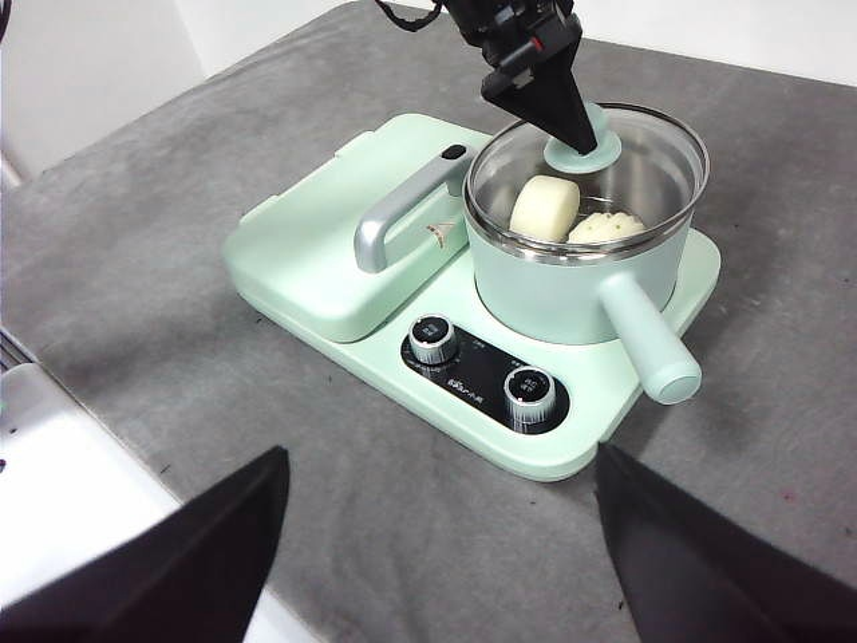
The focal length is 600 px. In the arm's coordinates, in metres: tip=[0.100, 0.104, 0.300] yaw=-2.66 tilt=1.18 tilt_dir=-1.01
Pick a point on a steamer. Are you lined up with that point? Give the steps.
Steamer: at (561, 288)
Going straight down, the gripper lands: below the image
Error right in the image ≈ 0.050 m
Error up in the image ≈ 0.223 m
Image right, in the arm's axes = (cos(yaw), sin(yaw)) = (cos(-2.66), sin(-2.66)) = (-0.886, -0.463)
Image up, in the arm's axes = (-sin(yaw), cos(yaw)) = (0.463, -0.886)
Move = error right × image right + error up × image up = 0.050 × (-0.886, -0.463) + 0.223 × (0.463, -0.886) = (0.059, -0.221) m
Target = tip + move = (0.100, 0.104) + (0.059, -0.221) = (0.159, -0.117) m
Distance to move = √(0.059² + (-0.221)²) = 0.229 m
Lined up (within 0.02 m)? 0.229 ≥ 0.02, so no
